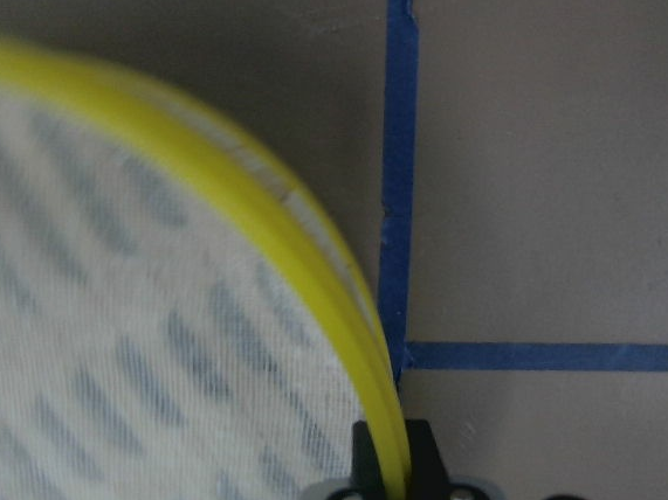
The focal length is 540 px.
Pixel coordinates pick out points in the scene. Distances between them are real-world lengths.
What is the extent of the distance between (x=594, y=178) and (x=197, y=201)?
0.408 ft

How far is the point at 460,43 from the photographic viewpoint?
0.167 meters

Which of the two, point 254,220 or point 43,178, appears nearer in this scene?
point 254,220

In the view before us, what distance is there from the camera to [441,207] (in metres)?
0.176

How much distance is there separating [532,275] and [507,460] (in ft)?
0.231

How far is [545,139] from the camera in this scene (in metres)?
0.172

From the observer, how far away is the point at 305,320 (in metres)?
0.143

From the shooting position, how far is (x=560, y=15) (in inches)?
6.47

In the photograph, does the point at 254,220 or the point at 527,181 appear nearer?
the point at 254,220

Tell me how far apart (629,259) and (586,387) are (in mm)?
47

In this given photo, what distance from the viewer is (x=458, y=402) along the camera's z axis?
191 millimetres

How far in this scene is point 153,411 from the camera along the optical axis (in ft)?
0.515

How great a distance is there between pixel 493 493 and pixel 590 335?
63 millimetres

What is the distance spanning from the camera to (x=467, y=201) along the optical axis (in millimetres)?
176

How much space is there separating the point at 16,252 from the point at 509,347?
15.4 cm

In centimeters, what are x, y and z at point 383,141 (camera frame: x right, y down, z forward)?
(1.6, -3.4, 17.2)

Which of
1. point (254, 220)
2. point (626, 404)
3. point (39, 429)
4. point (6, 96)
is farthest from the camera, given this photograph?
point (626, 404)

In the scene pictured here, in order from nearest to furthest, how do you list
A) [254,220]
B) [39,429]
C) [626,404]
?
[254,220]
[39,429]
[626,404]

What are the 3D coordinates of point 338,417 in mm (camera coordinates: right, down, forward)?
(1, 46, 148)

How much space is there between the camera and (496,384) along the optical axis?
0.189 meters

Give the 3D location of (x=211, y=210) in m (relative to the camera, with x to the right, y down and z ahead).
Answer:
(-0.031, -0.010, 0.140)

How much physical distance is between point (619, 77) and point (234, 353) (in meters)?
0.143
